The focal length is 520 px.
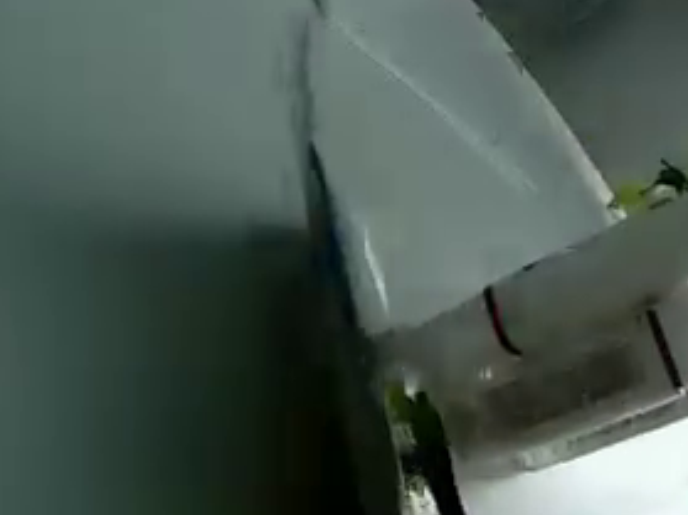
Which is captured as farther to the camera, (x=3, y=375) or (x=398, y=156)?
(x=398, y=156)

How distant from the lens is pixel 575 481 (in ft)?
0.796

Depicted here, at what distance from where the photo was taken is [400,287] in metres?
0.194

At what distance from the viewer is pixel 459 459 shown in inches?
6.63

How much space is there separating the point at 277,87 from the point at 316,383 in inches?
4.56

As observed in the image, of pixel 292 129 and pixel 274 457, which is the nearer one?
pixel 274 457

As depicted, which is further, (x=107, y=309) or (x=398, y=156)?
(x=398, y=156)

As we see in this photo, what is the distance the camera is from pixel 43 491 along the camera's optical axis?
0.073 metres

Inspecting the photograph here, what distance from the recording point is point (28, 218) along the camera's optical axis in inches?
3.71

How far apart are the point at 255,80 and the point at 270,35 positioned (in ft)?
0.122

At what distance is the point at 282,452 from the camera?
0.117 m

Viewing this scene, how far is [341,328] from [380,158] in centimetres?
10.5

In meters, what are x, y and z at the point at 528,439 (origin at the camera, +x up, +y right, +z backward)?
(-0.059, 0.058, -0.152)

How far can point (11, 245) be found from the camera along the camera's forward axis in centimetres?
8.8

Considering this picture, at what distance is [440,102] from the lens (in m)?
0.360

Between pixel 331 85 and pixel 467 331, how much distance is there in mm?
131

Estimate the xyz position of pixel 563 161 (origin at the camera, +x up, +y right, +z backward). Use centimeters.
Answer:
(15.9, 34.7, -77.1)
